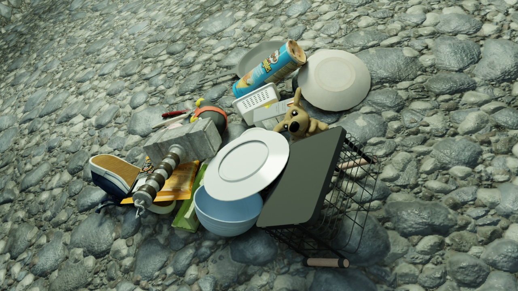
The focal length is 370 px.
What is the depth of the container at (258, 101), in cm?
101.7
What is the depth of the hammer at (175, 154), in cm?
82.2
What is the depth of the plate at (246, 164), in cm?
81.5
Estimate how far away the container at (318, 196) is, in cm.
71.9
